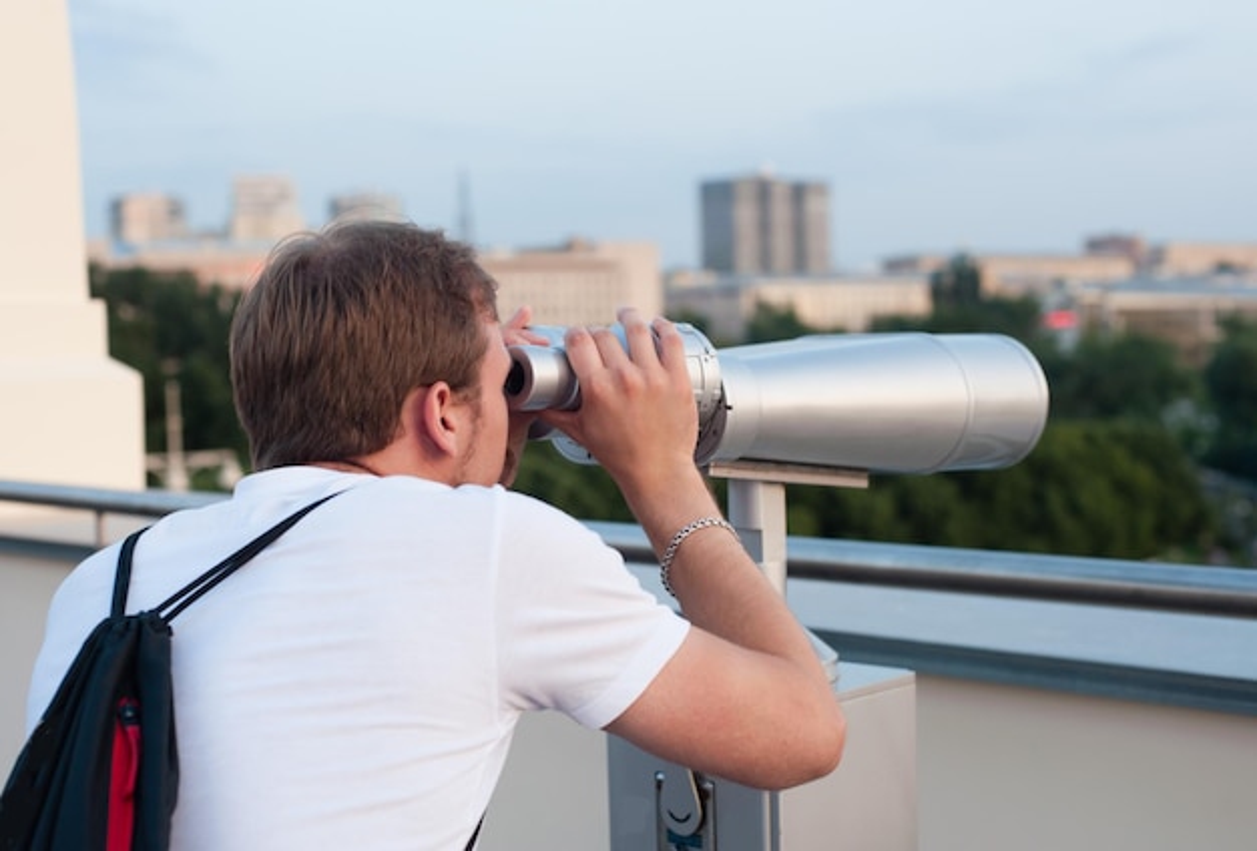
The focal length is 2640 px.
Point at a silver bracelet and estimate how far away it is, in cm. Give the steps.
Location: (681, 538)
Edge pixels: (659, 573), (723, 518)
Size in pixels = sqrt((723 - 659)^2 + (573 - 518)^2) = 84 px
Actual size ≈ 7.0 cm
Distance = focal length * actual size / size in pixels = 2640 * 7.0 / 84 = 220.0 cm
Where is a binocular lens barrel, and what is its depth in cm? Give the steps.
Location: (836, 398)
Edge pixels: (507, 386), (1045, 406)
Size in pixels = sqrt((1045 - 507)^2 + (406 - 386)^2) = 538 px
Actual size ≈ 49.5 cm
Distance = focal length * actual size / size in pixels = 2640 * 49.5 / 538 = 242.9 cm
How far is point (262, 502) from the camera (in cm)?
213.2
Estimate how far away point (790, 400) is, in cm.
237.7
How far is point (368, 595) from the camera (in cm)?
204.7
